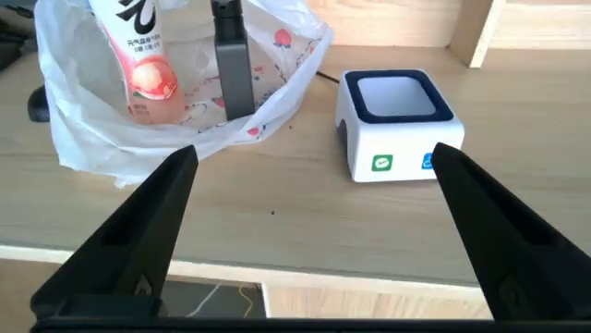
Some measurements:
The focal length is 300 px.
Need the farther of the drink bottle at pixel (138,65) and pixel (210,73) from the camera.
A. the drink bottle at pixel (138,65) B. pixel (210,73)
B
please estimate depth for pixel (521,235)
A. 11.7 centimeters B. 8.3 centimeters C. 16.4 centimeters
B
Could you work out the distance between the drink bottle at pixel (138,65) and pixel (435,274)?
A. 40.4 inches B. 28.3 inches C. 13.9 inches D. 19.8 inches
C
